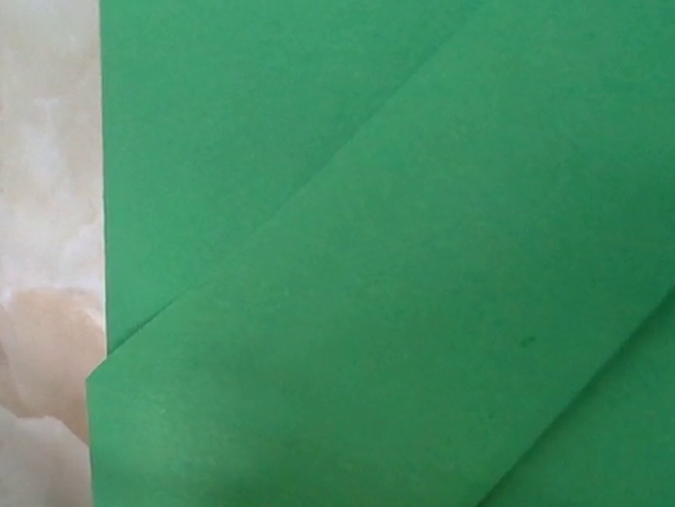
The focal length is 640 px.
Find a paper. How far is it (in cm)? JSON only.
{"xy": [331, 399], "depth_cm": 7.8}
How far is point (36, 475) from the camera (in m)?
0.120
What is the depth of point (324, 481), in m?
0.081
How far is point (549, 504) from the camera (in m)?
0.068
